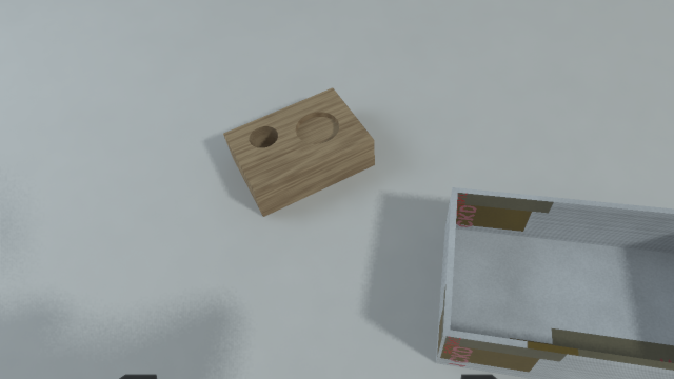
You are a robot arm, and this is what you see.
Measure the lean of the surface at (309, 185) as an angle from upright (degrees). 0 deg
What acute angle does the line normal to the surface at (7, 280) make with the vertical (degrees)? 0 deg
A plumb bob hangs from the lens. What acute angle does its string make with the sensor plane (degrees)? 53 deg
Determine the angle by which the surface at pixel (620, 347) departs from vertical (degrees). 90 deg
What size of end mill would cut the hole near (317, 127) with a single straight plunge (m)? 0.02 m
